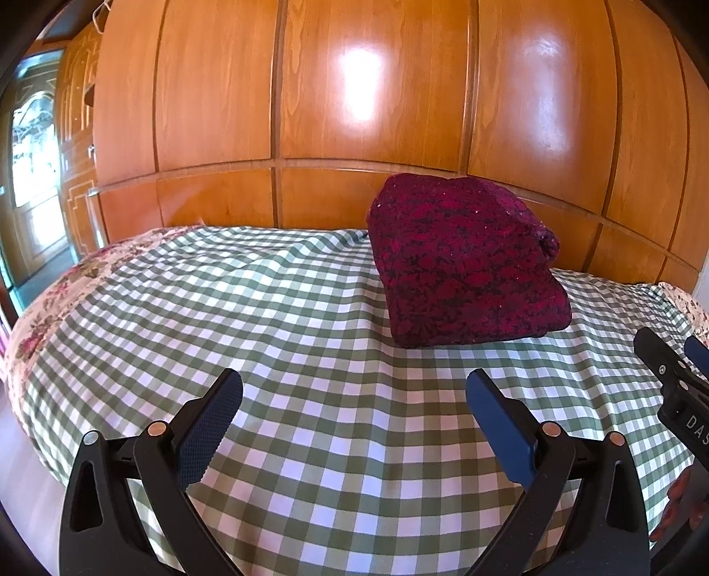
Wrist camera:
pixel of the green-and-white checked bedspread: (309,442)
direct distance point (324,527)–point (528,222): 13.8 inches
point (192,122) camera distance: 18.5 inches
